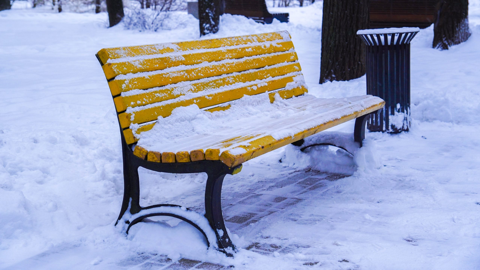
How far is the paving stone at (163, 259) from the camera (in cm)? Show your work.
Edges: (152, 259), (172, 261)
Physical size ≈ 10.7 cm
Apparent size = sqrt((172 - 152)^2 + (261 - 259)^2) = 20 px
Focal length ≈ 430 px
Depth = focal length * physical size / apparent size = 430 * 10.7 / 20 = 230.1 cm
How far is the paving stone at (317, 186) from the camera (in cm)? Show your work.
Edges: (306, 190), (325, 183)
Physical size ≈ 15.8 cm
Apparent size = sqrt((325 - 306)^2 + (190 - 183)^2) = 20 px
Depth = focal length * physical size / apparent size = 430 * 15.8 / 20 = 339.7 cm
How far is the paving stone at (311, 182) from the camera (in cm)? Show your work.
Edges: (297, 184), (322, 178)
Physical size ≈ 20.6 cm
Apparent size = sqrt((322 - 297)^2 + (184 - 178)^2) = 26 px
Depth = focal length * physical size / apparent size = 430 * 20.6 / 26 = 340.7 cm
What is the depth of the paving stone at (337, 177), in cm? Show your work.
Edges: (324, 178), (351, 175)
Physical size ≈ 21.7 cm
Apparent size = sqrt((351 - 324)^2 + (178 - 175)^2) = 27 px
Depth = focal length * physical size / apparent size = 430 * 21.7 / 27 = 345.6 cm
